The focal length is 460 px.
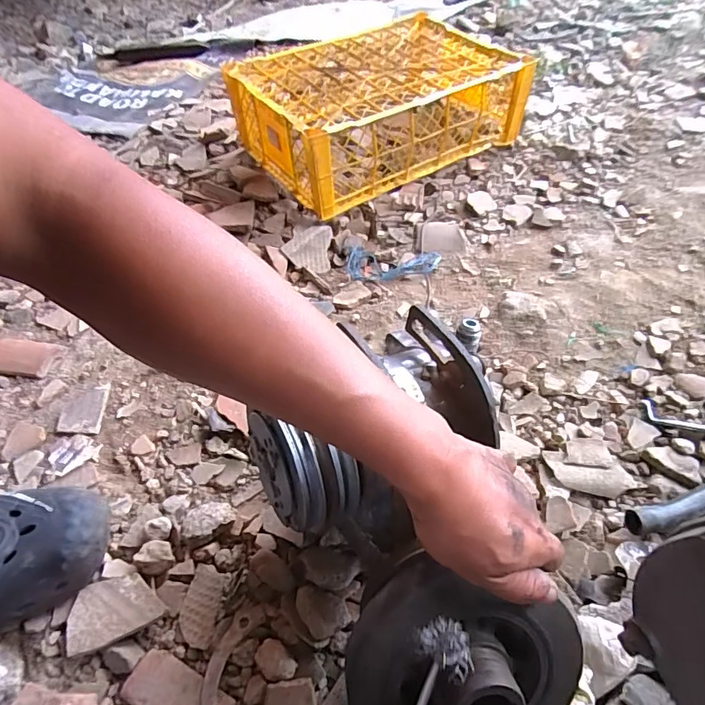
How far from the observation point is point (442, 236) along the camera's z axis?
0.753 metres

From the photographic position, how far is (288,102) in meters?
0.765

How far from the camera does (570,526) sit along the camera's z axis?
1.434ft

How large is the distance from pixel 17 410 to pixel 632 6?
1.907 m

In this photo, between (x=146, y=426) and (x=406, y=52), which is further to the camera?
(x=406, y=52)

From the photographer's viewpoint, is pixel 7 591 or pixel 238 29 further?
pixel 238 29

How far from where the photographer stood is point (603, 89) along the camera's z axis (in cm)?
107.0

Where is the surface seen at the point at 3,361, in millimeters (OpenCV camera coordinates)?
(-441, 16, 597)

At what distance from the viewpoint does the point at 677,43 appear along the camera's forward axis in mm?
1227

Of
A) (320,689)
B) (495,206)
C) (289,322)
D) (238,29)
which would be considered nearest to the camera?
(289,322)

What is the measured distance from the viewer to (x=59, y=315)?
667 mm

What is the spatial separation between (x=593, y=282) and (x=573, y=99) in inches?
23.92

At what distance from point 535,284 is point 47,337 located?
69.2cm

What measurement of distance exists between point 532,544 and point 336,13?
5.874 ft

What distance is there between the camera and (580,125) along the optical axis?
966 mm

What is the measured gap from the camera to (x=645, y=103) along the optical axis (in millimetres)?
1028

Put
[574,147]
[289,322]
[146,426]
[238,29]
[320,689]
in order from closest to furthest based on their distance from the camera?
[289,322], [320,689], [146,426], [574,147], [238,29]

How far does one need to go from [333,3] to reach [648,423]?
1624 mm

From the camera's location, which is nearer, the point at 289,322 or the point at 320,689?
the point at 289,322

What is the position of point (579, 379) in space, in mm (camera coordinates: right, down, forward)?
(284, 37, 562)

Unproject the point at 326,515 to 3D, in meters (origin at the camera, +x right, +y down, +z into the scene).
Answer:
(-0.020, 0.130, 0.351)

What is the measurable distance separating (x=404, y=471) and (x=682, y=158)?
968mm

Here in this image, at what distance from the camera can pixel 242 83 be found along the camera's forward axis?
808mm
